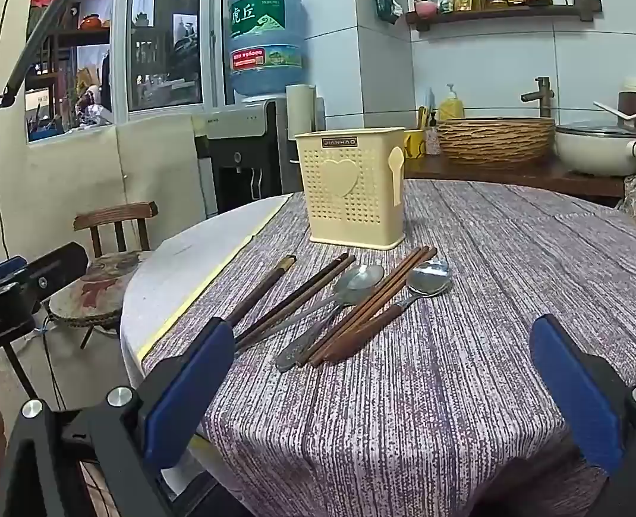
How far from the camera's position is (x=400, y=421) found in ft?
0.671

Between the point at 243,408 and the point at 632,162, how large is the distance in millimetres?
935

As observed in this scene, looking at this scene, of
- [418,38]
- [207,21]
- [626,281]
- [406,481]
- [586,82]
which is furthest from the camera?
[418,38]

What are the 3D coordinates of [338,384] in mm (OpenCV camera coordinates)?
(12, 88, 246)

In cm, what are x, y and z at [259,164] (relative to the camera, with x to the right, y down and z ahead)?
(-18.4, -28.0, 108.4)

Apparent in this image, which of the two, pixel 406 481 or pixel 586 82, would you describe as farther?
pixel 586 82

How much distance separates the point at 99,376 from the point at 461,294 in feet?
3.487

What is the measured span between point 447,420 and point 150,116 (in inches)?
48.14

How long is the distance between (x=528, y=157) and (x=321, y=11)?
2.769 ft

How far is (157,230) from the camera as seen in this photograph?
1.133m

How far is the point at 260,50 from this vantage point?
39.33 inches

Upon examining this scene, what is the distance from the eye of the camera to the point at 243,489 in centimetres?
22.7

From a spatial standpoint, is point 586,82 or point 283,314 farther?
point 586,82

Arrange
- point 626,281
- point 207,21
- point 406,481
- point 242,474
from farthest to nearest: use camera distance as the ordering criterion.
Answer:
point 207,21 > point 626,281 > point 242,474 > point 406,481

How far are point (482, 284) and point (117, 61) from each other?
1178 millimetres

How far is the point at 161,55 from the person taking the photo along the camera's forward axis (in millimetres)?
1079

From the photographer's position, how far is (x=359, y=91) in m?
1.083

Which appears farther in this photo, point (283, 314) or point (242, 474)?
point (283, 314)

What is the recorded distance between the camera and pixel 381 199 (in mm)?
448

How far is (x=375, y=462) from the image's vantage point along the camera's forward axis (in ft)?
0.600

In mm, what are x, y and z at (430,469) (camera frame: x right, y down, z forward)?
(56, 120, 174)

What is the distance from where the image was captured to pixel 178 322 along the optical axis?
0.353 m

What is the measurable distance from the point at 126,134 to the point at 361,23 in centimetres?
83.8
